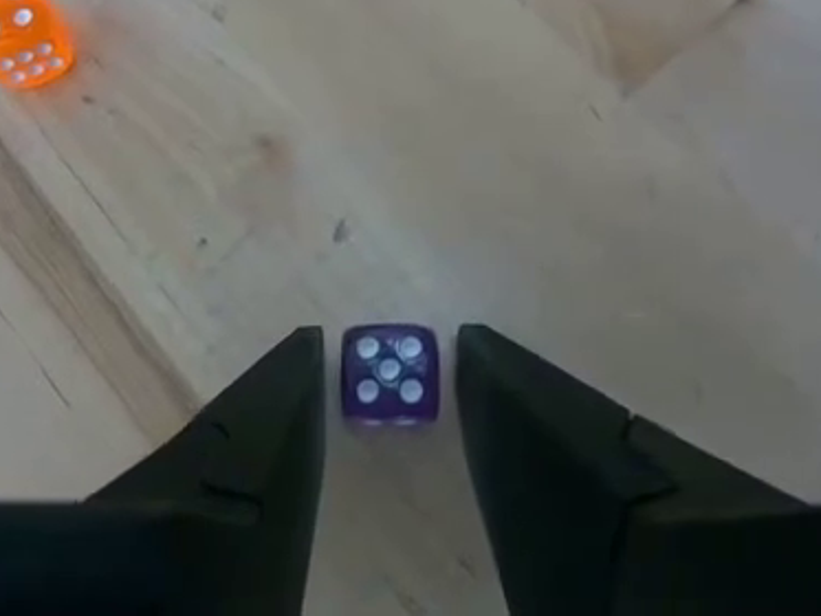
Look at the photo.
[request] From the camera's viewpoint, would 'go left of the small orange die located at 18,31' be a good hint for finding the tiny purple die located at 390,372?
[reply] no
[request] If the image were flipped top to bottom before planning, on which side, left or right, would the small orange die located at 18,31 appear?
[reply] left
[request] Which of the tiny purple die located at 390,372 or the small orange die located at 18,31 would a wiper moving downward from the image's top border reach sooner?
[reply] the small orange die
